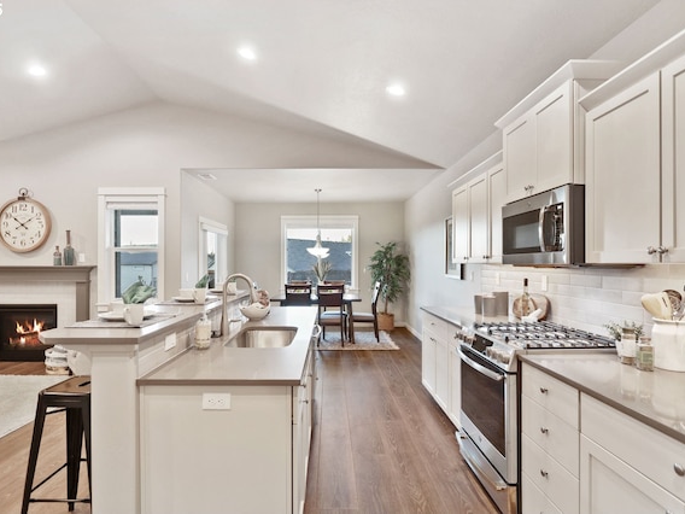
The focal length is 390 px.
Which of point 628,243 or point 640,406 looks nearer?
point 640,406

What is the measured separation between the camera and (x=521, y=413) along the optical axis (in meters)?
1.93

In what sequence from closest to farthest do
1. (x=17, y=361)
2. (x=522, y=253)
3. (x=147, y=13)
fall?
(x=522, y=253)
(x=147, y=13)
(x=17, y=361)

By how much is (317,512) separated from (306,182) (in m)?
4.68

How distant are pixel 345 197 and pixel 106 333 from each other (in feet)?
19.9

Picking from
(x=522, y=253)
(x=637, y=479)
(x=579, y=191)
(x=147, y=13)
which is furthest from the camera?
(x=147, y=13)

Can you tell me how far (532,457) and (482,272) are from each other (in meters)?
2.30

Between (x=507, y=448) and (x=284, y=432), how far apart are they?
3.81 ft

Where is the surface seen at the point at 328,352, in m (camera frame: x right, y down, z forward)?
(-0.20, 1.38, 5.59)

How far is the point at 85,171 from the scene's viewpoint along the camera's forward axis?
4.96m

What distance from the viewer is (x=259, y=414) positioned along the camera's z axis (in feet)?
5.29

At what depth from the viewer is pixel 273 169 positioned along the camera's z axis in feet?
16.7

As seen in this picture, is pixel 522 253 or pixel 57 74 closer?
pixel 522 253

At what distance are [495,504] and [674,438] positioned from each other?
1365 millimetres

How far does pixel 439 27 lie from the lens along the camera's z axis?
7.75 feet

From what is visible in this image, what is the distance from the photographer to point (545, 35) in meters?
2.22

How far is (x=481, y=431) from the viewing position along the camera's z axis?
2.33 metres

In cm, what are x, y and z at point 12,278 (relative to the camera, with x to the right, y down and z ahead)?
(-425, 27, 490)

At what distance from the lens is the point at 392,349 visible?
227 inches

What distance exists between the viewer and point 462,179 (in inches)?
152

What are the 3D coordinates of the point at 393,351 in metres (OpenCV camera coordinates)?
(0.74, 1.37, 5.66)

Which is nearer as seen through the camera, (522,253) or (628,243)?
(628,243)

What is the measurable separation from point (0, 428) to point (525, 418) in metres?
3.79
